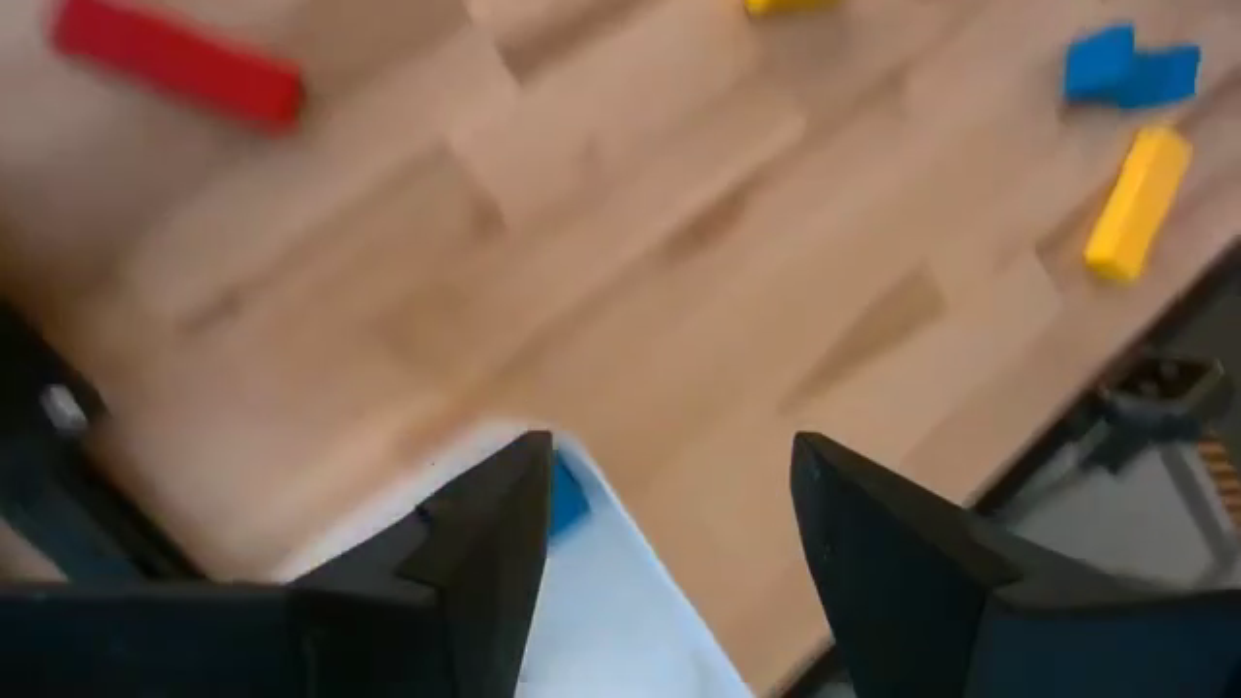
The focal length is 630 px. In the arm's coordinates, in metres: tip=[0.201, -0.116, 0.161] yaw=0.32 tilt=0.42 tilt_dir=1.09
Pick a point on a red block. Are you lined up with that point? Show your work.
Red block: pixel (239, 80)
Going straight down, the gripper lands at: (525, 377)
Gap right in the image ~ -0.105 m
Gap up in the image ~ 0.113 m
Image right, in the arm's axes = (cos(yaw), sin(yaw)) = (cos(0.32), sin(0.32)) = (0.949, 0.315)
Image up, in the arm's axes = (-sin(yaw), cos(yaw)) = (-0.315, 0.949)
Move = gap right * image right + gap up * image up = -0.105 * (0.949, 0.315) + 0.113 * (-0.315, 0.949) = (-0.135, 0.074) m
New position = tip + move = (0.201, -0.116) + (-0.135, 0.074) = (0.066, -0.042) m
Distance to move = sqrt((-0.135)**2 + 0.074**2) = 0.154 m
Lined up (within 0.02 m)? 0.154 >= 0.02, so no
